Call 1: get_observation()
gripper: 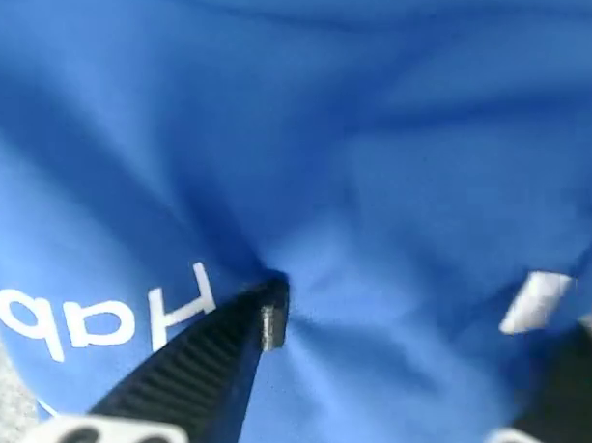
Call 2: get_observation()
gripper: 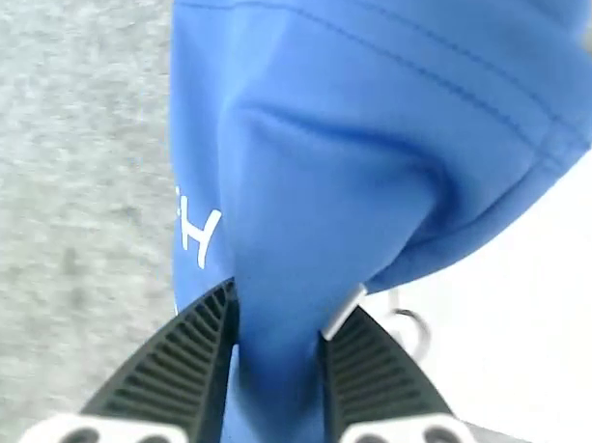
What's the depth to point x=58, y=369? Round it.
Point x=58, y=369 sits about 29 centimeters away.
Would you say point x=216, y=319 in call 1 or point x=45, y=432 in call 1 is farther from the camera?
Point x=216, y=319 in call 1 is farther.
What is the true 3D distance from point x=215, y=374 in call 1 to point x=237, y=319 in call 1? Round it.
Around 2 centimeters.
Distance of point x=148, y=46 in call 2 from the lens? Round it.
About 27 centimeters from the camera.
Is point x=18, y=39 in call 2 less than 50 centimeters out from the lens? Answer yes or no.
yes
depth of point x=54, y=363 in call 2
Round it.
Estimated at 29 centimeters.
